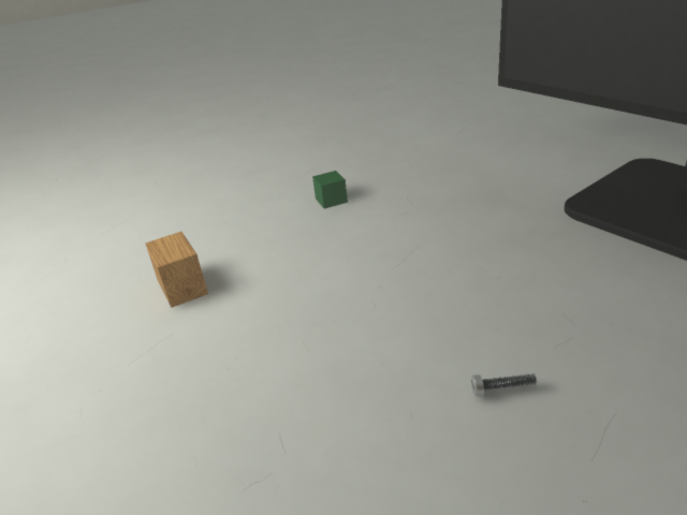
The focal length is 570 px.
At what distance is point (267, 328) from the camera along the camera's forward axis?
19.50 inches

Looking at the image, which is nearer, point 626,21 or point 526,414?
point 526,414

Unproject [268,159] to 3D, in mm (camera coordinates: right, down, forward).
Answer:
(-105, -138, 810)

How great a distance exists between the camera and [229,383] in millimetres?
444

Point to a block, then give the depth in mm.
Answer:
[177,268], 519 mm

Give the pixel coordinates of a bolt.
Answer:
(500, 382)

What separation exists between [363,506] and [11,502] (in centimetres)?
22.9

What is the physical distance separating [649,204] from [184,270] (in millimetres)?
467

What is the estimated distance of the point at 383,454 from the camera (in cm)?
37.6

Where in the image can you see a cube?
(330, 189)

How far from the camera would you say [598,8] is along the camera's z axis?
22.27 inches

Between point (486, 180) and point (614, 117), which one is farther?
point (614, 117)

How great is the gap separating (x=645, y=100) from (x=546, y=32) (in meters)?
0.129

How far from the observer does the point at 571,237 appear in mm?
568

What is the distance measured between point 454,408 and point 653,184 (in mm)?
386

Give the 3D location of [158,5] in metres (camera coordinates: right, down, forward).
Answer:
(-0.694, -0.943, 2.154)

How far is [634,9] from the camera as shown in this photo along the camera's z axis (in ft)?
1.770

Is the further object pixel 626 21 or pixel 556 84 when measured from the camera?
pixel 556 84

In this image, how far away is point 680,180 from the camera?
62.2 cm

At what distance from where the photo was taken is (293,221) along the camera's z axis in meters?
0.651
